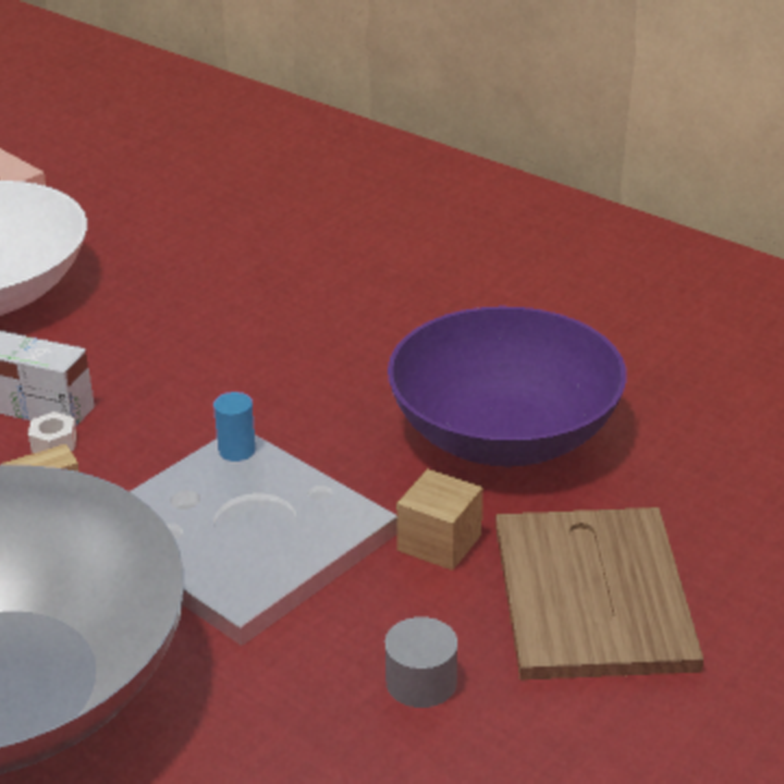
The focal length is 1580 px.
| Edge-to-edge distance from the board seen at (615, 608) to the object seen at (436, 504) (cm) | 0.9 centimeters |
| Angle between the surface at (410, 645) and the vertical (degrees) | 90 deg |
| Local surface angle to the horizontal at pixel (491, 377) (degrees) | 36 deg |
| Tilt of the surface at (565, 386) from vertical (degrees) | 49 deg |
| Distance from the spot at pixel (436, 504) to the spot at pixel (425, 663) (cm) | 11.3 centimeters |
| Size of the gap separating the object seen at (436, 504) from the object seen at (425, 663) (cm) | 6.7 centimeters |
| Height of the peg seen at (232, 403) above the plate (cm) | 3.4 centimeters |
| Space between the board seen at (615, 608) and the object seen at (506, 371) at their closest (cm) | 3.2 centimeters |
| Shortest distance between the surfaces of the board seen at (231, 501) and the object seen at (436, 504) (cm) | 0.7 centimeters |
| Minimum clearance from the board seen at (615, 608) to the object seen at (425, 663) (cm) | 3.2 centimeters |
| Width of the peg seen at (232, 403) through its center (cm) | 2.2 centimeters |
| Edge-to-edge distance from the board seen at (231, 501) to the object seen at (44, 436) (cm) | 7.0 centimeters |
